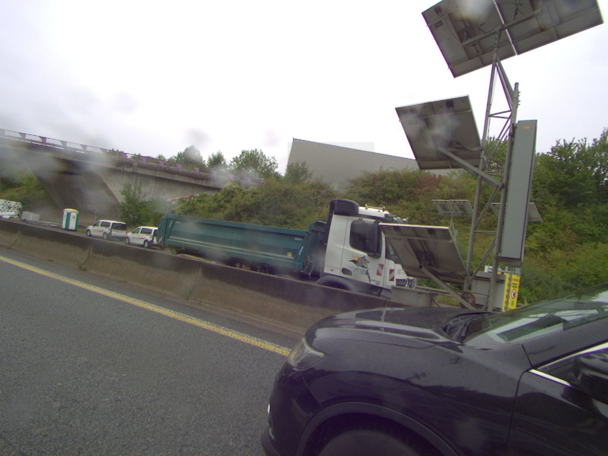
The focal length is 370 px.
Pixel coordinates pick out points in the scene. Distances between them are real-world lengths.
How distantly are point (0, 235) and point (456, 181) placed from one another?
3511 centimetres

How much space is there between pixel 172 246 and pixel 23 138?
46.6 meters

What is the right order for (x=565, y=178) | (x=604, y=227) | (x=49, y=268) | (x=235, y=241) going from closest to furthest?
(x=49, y=268) → (x=235, y=241) → (x=604, y=227) → (x=565, y=178)

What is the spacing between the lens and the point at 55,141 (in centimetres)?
4744

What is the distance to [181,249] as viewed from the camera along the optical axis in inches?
514

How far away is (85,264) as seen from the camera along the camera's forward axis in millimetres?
9643

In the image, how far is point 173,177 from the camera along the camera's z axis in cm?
4835

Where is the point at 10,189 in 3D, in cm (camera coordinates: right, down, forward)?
(-5585, -694, 7274)

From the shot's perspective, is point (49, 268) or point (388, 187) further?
point (388, 187)

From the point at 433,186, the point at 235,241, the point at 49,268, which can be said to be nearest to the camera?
the point at 49,268

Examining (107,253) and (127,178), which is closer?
(107,253)

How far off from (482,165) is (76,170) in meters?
55.9

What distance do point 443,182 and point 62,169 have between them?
48.2 m

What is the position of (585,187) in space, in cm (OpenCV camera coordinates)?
(2202, -304, 2907)

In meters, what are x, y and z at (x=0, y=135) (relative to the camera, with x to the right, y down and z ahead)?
(-37.20, -10.85, 46.96)

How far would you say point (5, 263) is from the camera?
9.13 meters

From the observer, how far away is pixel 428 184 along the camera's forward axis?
37683 millimetres

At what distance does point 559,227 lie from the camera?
28.1 m

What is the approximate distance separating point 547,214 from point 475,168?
2756 centimetres

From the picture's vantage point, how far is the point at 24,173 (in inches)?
2934

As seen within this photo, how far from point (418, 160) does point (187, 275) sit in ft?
17.4

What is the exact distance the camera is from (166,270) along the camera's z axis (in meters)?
8.20

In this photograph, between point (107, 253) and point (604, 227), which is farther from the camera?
point (604, 227)
